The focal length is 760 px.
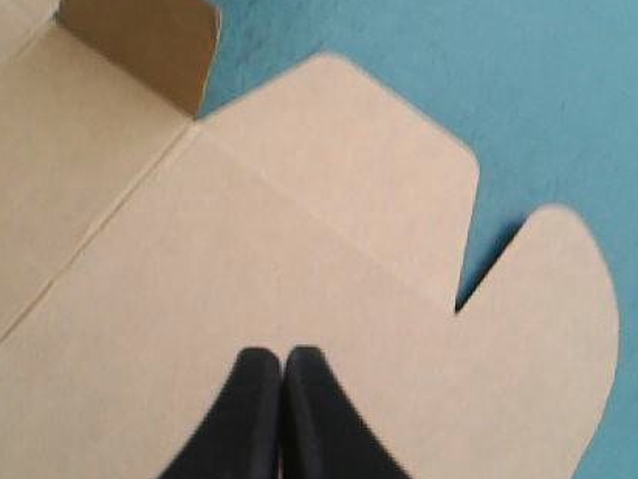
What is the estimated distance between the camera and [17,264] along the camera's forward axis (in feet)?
1.224

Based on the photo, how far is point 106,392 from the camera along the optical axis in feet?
1.219

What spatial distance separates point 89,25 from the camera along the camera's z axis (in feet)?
1.323

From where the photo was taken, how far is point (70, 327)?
0.373 meters

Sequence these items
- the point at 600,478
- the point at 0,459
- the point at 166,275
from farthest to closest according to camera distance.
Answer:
the point at 600,478 → the point at 166,275 → the point at 0,459

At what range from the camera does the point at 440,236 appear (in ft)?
1.484

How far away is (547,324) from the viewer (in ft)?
1.502

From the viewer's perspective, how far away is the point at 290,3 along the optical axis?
46.0cm

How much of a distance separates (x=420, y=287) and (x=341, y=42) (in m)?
0.156

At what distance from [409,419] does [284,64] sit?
213 mm

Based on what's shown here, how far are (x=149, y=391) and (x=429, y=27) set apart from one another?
28.2cm

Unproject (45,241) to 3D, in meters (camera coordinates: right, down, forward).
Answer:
(-0.138, 0.001, 0.380)

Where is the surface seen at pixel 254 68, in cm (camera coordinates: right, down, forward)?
(-3.8, -10.0, 44.3)

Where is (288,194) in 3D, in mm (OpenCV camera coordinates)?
(-17, -25, 429)

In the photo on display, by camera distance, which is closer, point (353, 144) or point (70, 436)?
point (70, 436)

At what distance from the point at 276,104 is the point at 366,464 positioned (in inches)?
14.61

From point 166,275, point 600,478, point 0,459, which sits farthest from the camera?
point 600,478

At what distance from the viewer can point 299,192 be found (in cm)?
43.2

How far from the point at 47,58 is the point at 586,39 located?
34.7 cm

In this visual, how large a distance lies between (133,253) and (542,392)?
0.787ft

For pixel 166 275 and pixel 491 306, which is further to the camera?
pixel 491 306

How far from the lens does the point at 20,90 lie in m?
0.396
